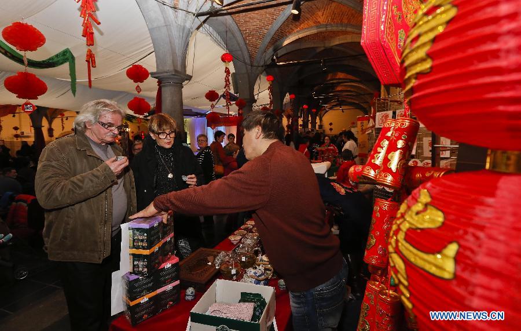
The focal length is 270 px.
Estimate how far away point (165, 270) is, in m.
1.665
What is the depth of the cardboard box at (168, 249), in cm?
171.4
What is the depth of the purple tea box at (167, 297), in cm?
166.1
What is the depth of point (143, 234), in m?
1.480
